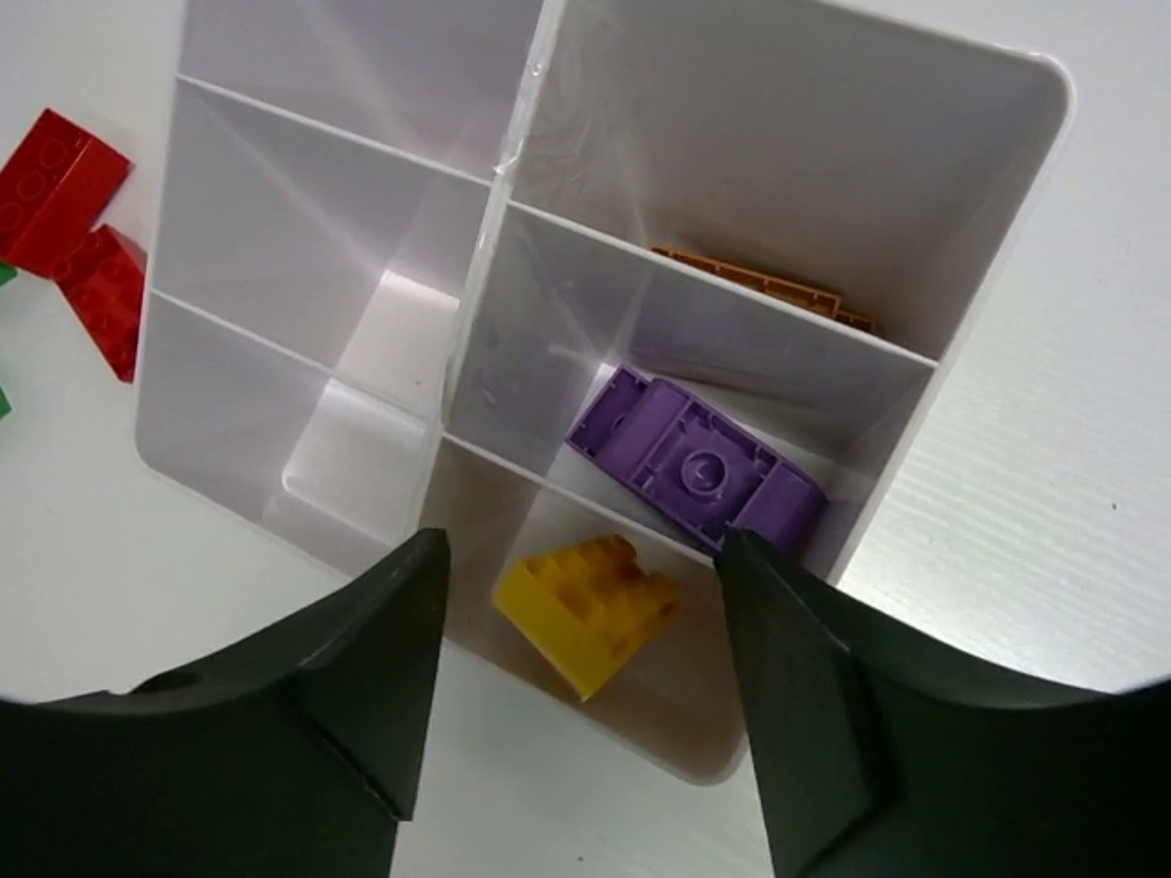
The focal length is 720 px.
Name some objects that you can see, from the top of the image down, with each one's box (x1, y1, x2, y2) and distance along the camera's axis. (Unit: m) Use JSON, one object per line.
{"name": "white plastic organizer box", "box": [135, 0, 1069, 783], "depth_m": 0.242}
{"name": "red toy block", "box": [0, 110, 130, 278], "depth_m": 0.296}
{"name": "red toy block", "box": [53, 225, 145, 382], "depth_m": 0.285}
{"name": "brown plastic toy part", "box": [651, 247, 842, 318], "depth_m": 0.225}
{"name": "brown plastic toy part", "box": [836, 309, 876, 333], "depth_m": 0.230}
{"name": "purple plastic toy part", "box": [567, 368, 825, 551], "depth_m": 0.206}

